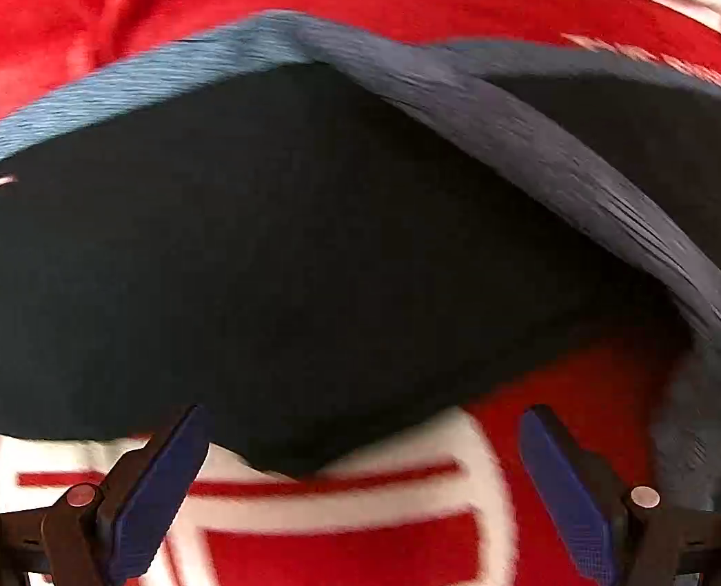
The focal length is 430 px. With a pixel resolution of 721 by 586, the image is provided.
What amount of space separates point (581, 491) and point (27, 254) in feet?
0.746

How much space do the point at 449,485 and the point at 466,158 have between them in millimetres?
134

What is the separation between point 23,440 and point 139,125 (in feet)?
0.517

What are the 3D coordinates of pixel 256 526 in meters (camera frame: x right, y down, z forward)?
(-0.039, 0.087, 0.138)

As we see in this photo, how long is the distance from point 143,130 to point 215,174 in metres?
0.049

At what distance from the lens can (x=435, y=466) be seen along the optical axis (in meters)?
0.149

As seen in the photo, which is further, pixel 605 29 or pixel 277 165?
pixel 605 29

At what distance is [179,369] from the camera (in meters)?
0.153

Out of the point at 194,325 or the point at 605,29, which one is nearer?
the point at 194,325

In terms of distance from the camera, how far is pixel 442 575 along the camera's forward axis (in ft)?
0.458

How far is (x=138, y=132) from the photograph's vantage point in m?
0.171

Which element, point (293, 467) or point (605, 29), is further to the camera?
point (605, 29)

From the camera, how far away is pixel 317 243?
0.164 meters

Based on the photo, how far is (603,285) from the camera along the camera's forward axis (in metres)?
0.168

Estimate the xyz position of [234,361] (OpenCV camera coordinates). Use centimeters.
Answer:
(-4.8, 2.6, 15.5)

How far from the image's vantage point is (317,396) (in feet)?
0.497

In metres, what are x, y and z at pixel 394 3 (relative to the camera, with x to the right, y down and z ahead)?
(0.022, -0.182, 0.222)

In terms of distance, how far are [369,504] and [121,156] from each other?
0.603 ft

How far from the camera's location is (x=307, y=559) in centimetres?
13.7

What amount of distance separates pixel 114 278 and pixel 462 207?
0.150m

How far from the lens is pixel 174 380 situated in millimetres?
151
